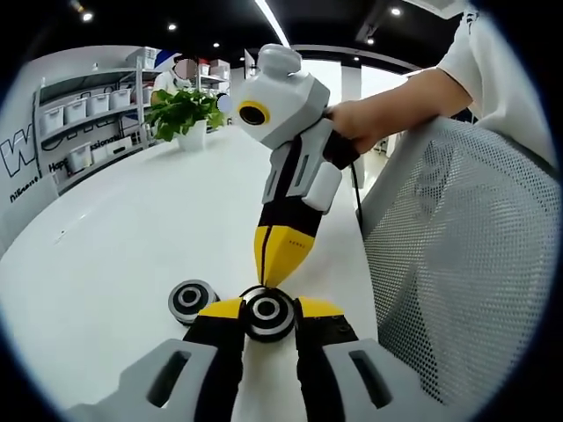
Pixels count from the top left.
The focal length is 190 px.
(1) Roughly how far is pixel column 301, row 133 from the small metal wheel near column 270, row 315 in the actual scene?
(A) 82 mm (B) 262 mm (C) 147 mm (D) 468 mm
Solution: (C)
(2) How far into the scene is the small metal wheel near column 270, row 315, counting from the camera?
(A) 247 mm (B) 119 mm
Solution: (B)
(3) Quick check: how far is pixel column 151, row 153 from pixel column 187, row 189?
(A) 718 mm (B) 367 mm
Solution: (A)
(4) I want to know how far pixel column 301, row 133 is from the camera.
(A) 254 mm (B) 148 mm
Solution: (B)
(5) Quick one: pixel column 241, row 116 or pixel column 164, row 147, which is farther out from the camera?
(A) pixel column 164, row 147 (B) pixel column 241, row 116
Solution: (A)
